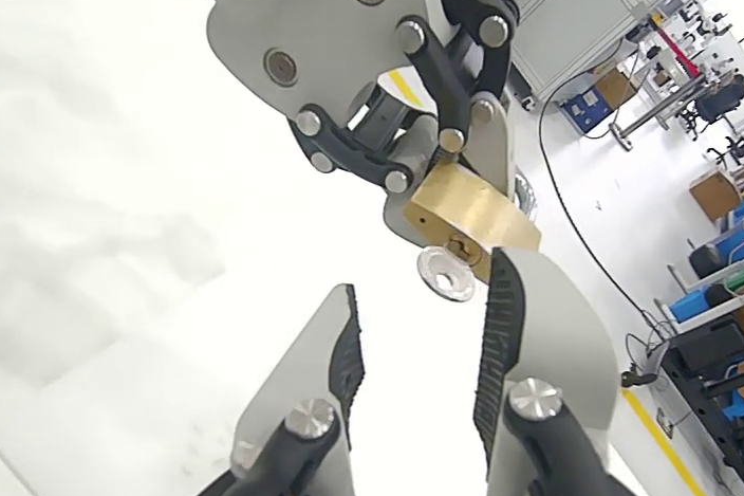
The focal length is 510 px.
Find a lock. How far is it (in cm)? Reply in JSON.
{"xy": [472, 214], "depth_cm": 15.8}
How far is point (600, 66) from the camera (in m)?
3.523
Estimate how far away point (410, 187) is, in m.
0.165
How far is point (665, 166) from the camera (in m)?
5.208
